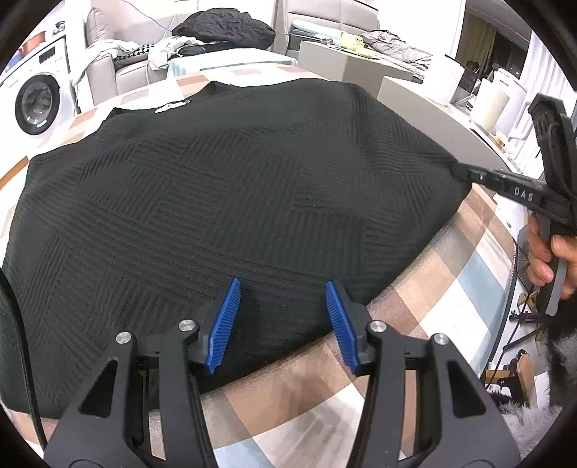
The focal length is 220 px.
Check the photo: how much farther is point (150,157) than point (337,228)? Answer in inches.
1.1 inches.

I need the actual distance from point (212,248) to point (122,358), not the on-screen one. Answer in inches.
3.7 inches.

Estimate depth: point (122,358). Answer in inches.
1.9 inches.

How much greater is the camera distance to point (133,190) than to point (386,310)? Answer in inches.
0.9 inches.

